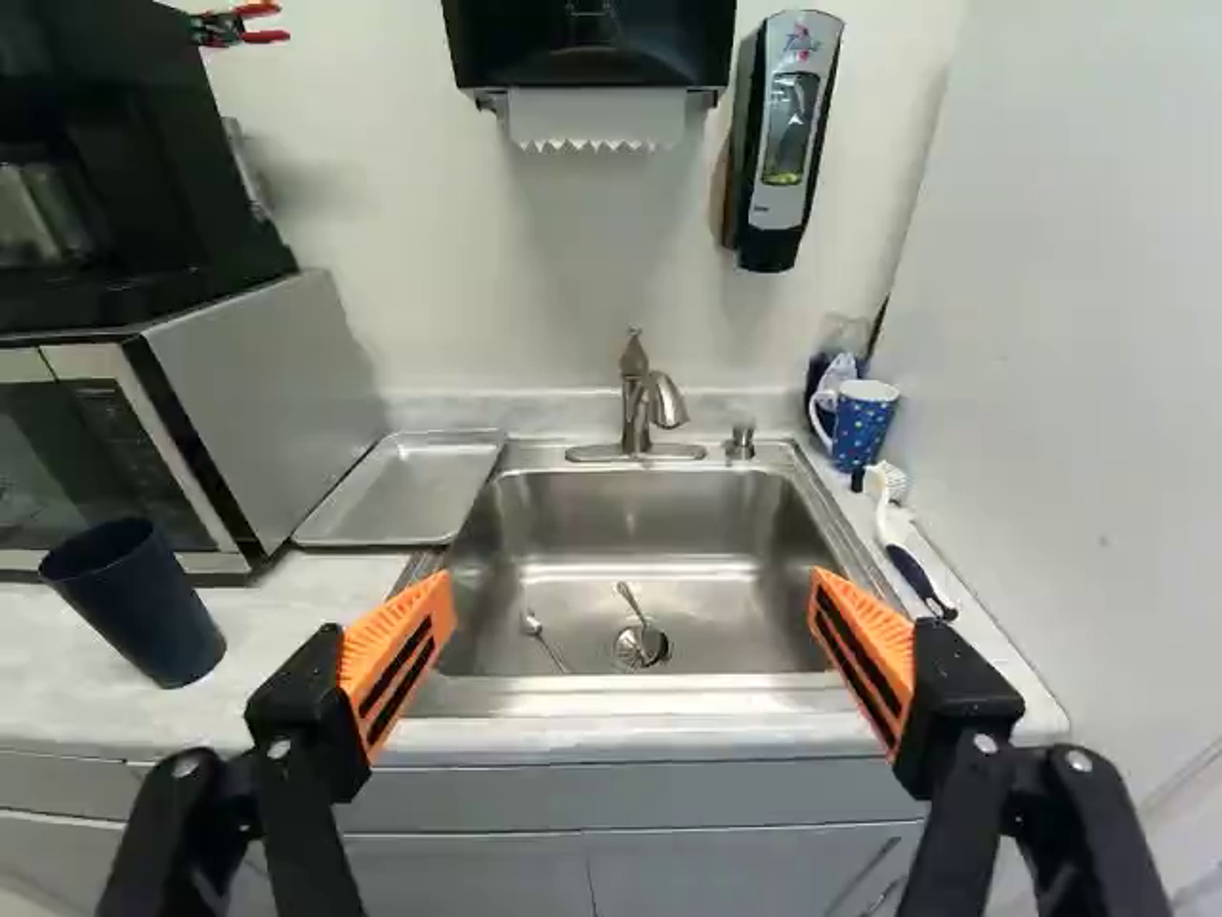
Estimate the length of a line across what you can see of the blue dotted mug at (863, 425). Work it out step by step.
True span: about 12.3 cm
Edges: (843, 382), (877, 455)
Span in the image = sqrt((877 - 843)^2 + (455 - 382)^2) = 81 px
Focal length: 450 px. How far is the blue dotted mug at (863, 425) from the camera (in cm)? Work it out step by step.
Depth = focal length * true span / span in the image = 450 * 12.3 / 81 = 68.3 cm
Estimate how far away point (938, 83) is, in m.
0.587
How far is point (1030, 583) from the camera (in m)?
0.446
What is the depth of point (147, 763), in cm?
41.1
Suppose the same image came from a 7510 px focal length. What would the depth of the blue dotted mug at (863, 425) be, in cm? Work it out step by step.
Depth = focal length * true span / span in the image = 7510 * 12.3 / 81 = 1140.4 cm
